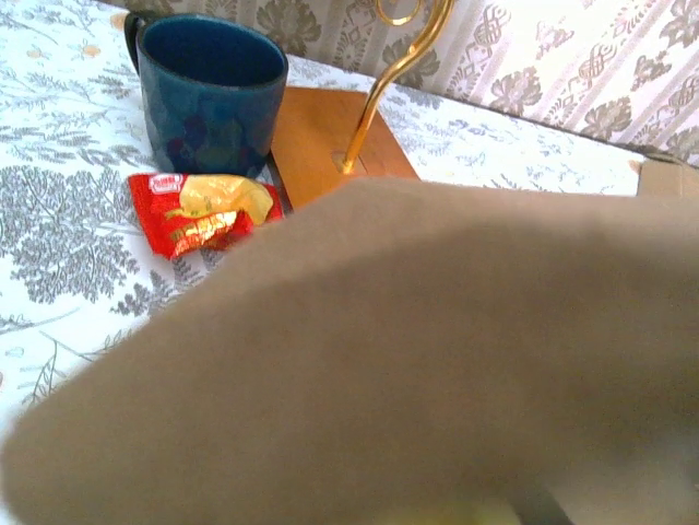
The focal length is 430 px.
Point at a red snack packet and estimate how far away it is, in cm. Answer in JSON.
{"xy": [188, 213], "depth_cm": 24.8}
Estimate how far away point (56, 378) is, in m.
0.200
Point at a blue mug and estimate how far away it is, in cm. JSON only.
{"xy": [212, 73], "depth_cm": 30.4}
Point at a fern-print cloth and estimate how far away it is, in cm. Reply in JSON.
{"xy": [83, 279], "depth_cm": 23.5}
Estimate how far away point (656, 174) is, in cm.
53.4
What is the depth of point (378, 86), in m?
0.291
